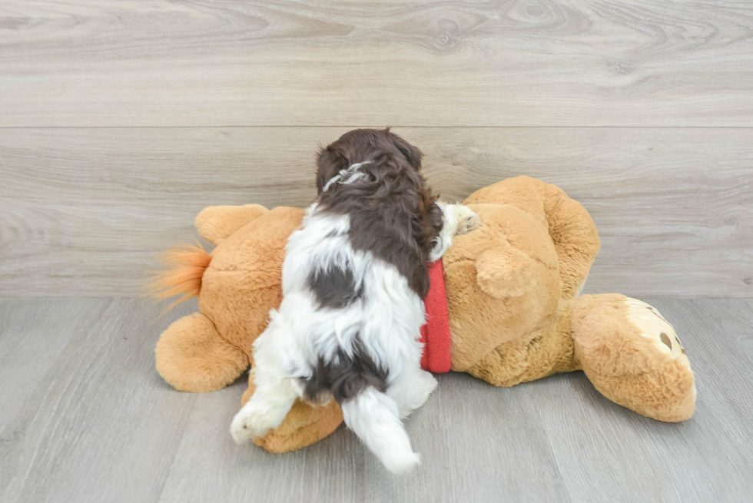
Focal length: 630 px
distance camera the puppy at x=357, y=297
No need to be exact.

20 inches

What's the depth of the spot at x=27, y=358 in this frame? No need to be exact.

28 inches

the camera and the tan plush teddy bear at x=475, y=299 less than 10 inches apart? (Y/N)

N

i need the depth for the spot at x=667, y=3
No need to be exact.

26 inches

Looking at this photo, what's the depth of the spot at x=678, y=192? No need to be exact.

29 inches

From this vantage point, how far off is the spot at x=12, y=267? No need to be exact.

31 inches

